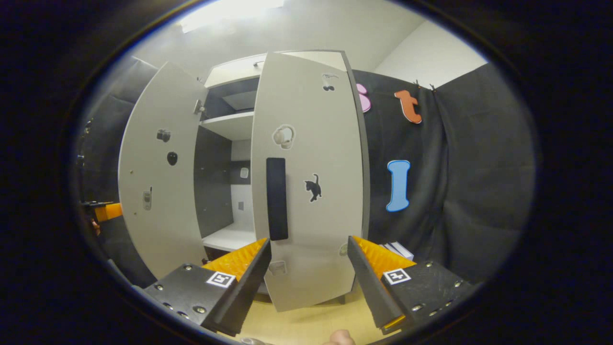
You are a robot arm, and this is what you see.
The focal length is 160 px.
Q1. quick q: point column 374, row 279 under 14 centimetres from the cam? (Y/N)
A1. Y

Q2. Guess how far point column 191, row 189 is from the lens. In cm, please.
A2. 34.4

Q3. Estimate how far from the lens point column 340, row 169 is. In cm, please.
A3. 33.9

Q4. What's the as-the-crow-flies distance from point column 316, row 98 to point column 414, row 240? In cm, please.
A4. 101.8

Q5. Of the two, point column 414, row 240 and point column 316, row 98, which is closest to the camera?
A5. point column 316, row 98

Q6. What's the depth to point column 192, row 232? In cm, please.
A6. 31.8

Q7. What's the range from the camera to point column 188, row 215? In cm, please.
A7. 31.4

